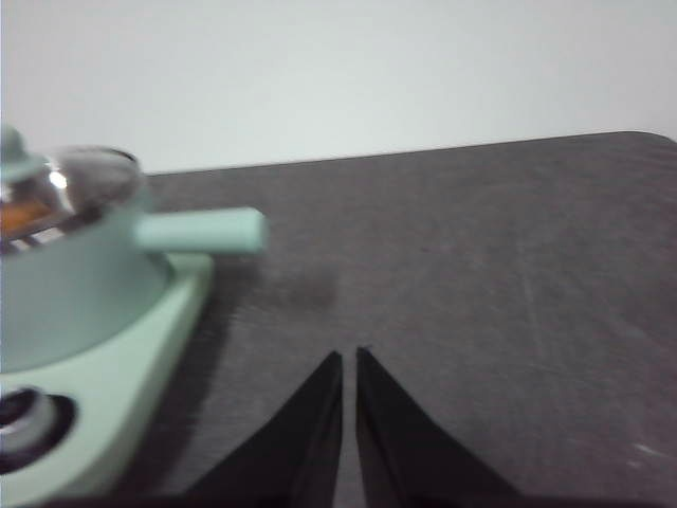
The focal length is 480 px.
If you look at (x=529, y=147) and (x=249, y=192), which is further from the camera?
(x=529, y=147)

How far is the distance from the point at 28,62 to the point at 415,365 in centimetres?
68.4

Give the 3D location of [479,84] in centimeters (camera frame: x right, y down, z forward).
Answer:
(18.8, -23.9, 68.1)

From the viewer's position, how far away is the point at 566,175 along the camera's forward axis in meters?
0.61

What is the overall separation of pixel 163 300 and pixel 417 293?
208 millimetres

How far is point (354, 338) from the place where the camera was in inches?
14.84

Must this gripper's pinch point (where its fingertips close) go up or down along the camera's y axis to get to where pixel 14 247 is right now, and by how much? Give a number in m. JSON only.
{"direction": "up", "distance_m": 0.033}

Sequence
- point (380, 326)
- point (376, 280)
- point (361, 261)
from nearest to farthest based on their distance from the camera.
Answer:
1. point (380, 326)
2. point (376, 280)
3. point (361, 261)

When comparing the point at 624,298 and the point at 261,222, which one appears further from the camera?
the point at 624,298

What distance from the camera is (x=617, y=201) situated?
21.18 inches

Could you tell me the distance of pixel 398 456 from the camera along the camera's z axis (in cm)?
7.5

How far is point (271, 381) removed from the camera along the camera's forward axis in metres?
0.34

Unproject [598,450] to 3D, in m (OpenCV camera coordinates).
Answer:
(0.146, 0.115, 0.279)

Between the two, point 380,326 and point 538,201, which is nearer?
point 380,326

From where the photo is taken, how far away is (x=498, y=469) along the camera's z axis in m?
0.27

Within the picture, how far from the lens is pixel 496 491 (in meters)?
0.07

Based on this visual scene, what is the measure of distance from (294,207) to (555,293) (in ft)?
1.04

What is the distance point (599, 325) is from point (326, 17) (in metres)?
0.51

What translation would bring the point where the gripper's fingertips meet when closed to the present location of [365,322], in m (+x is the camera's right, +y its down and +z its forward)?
(0.014, 0.028, 0.270)

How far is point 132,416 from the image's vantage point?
0.870 feet

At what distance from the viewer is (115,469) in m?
0.25

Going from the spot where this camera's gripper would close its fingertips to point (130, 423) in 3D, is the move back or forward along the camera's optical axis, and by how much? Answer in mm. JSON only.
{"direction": "forward", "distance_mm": 139}

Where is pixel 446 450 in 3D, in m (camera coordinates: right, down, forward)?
(0.016, 0.032, 0.077)

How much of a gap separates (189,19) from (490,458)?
0.63m

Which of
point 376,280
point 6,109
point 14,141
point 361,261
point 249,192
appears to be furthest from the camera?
point 6,109

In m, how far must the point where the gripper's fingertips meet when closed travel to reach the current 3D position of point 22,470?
0.21

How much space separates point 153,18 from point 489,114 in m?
0.48
